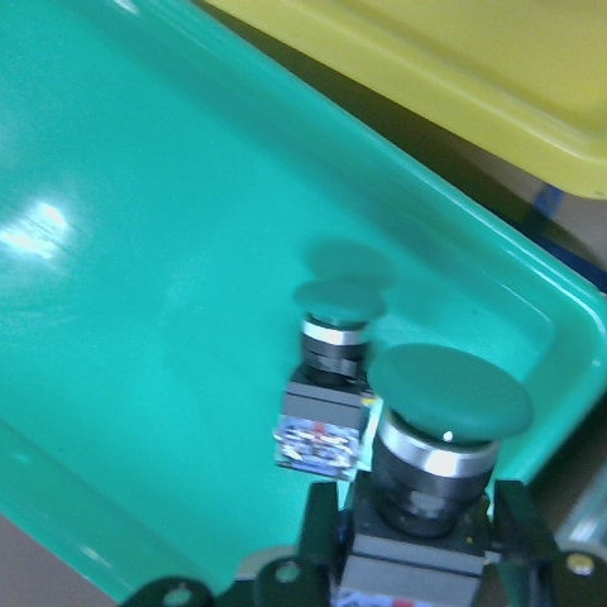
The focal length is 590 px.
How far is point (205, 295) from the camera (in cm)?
27.0
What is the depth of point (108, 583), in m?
0.282
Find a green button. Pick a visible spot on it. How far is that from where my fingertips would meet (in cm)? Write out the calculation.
Where the fingertips would meet: pixel (415, 515), depth: about 16.0 cm
Green button: pixel (449, 392), depth: about 13.4 cm
Forward = object depth - fingertip depth = 13.4 - 16.0 = -2.6 cm
Right of the fingertips: about 0.6 cm
Down from the fingertips: about -3.7 cm
Distance = sqrt(forward^2 + right^2 + down^2) = sqrt((-2.6)^2 + 0.6^2 + (-3.7)^2) = 4.6 cm
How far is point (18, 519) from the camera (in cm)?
28.1
